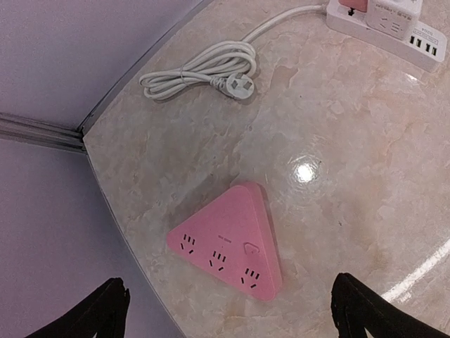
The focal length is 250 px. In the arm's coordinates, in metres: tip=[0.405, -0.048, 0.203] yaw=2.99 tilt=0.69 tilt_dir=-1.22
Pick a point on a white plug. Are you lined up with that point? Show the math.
White plug: pixel (392, 17)
Where the gripper would land, going straight down: (291, 233)
Gap right in the image ≈ 0.140 m
Gap up in the image ≈ 0.215 m
Image right, in the arm's axes = (cos(yaw), sin(yaw)) = (cos(2.99), sin(2.99)) = (-0.989, 0.151)
Image up, in the arm's axes = (-sin(yaw), cos(yaw)) = (-0.151, -0.989)
Move = gap right × image right + gap up × image up = 0.140 × (-0.989, 0.151) + 0.215 × (-0.151, -0.989) = (-0.171, -0.191) m
Goal = tip + move = (0.405, -0.048) + (-0.171, -0.191) = (0.234, -0.239) m
Distance to move = √((-0.171)² + (-0.191)²) = 0.256 m
Lined up (within 0.02 m)? 0.256 ≥ 0.02, so no
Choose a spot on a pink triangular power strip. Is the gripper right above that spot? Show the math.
Pink triangular power strip: pixel (226, 239)
Where the gripper would land, going straight down: (291, 233)
Gap right in the image ≈ -0.065 m
Gap up in the image ≈ -0.002 m
Image right, in the arm's axes = (cos(yaw), sin(yaw)) = (cos(2.99), sin(2.99)) = (-0.989, 0.151)
Image up, in the arm's axes = (-sin(yaw), cos(yaw)) = (-0.151, -0.989)
Move = gap right × image right + gap up × image up = -0.065 × (-0.989, 0.151) + (-0.002) × (-0.151, -0.989) = (0.065, -0.008) m
Goal = tip + move = (0.405, -0.048) + (0.065, -0.008) = (0.470, -0.056) m
Distance to move = √(0.065² + (-0.008)²) = 0.065 m
Lined up (within 0.02 m)? 0.065 ≥ 0.02, so no
